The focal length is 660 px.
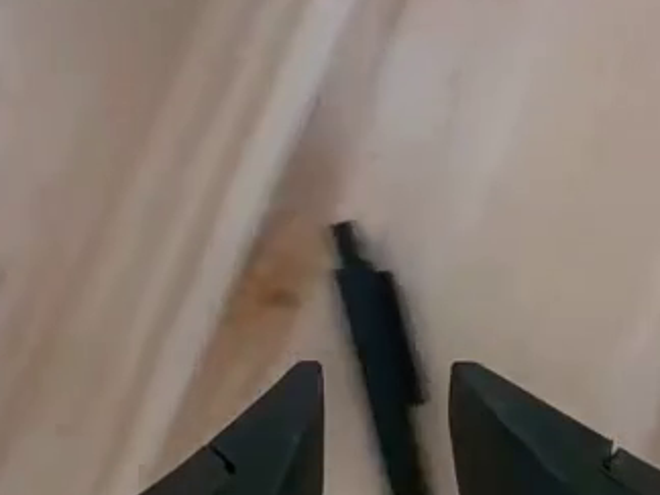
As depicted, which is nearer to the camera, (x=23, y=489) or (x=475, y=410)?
(x=475, y=410)

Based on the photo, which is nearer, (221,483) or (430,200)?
(221,483)

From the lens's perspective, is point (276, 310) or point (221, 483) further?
point (276, 310)

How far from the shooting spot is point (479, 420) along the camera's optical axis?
0.289 feet

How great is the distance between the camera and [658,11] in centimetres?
15.6

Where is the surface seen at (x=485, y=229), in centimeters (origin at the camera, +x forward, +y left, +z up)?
(14.7, -3.5, 0.4)

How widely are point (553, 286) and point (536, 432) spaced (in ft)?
0.250

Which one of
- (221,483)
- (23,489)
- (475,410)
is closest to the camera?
(221,483)

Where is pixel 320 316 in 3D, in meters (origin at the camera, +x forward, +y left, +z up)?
(0.142, 0.002, -0.015)

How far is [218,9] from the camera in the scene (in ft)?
0.478

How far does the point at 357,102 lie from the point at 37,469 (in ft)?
0.336

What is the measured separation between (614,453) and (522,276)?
78 millimetres

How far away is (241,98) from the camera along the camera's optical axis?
14.4cm

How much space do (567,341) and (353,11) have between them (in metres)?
0.088

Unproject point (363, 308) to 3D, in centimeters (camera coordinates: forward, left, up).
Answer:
(14.1, -0.7, -1.3)

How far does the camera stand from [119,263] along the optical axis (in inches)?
5.46

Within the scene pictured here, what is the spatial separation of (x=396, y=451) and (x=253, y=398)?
1.29 inches

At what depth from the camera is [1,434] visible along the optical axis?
0.133 metres

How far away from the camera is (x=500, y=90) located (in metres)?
0.150

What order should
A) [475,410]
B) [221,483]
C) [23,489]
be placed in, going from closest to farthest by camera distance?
[221,483]
[475,410]
[23,489]

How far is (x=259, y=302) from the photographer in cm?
14.1

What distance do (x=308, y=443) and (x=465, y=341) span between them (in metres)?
0.074

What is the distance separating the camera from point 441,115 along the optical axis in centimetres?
14.8
